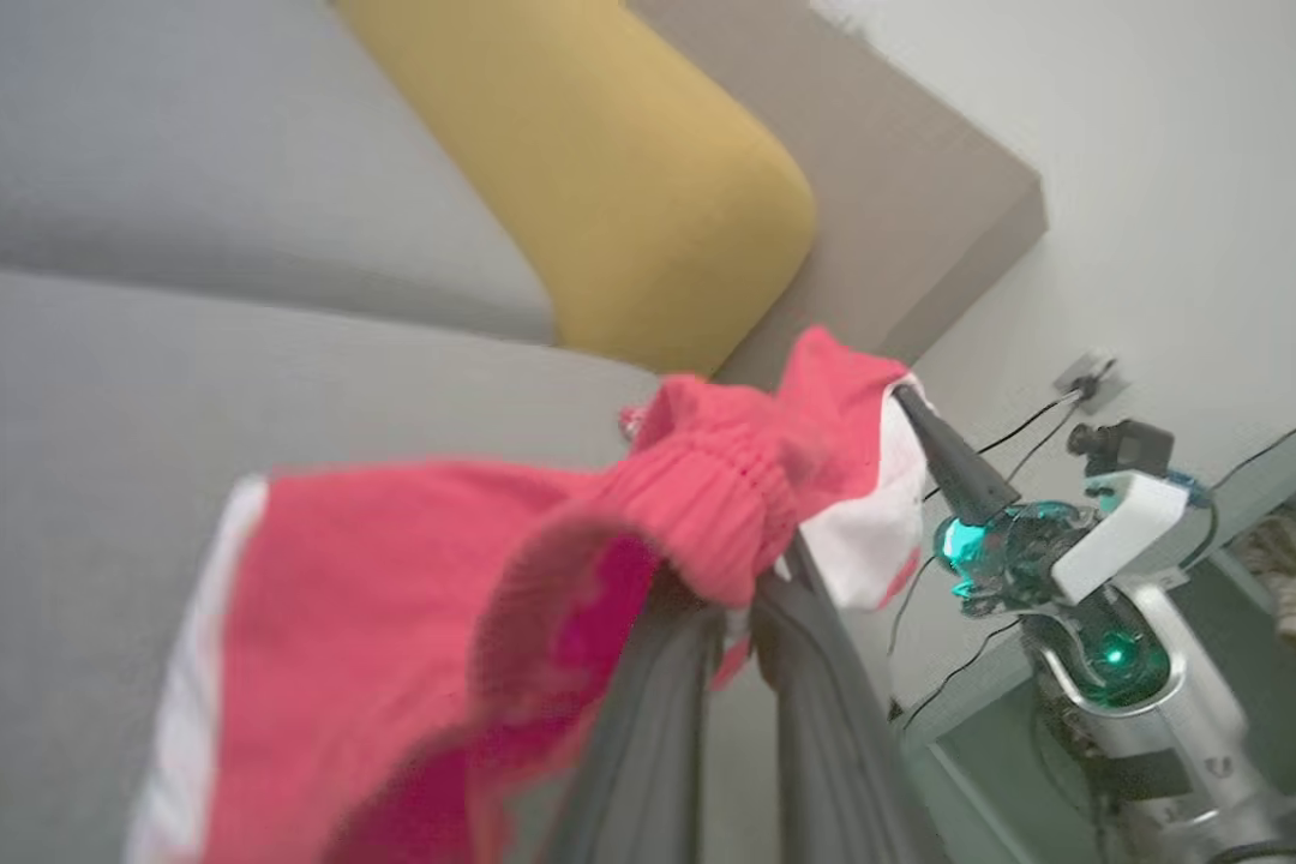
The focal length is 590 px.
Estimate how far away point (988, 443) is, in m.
1.152
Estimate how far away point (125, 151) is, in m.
0.458
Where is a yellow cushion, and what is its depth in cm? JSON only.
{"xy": [645, 193], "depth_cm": 74.4}
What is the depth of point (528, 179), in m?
0.799
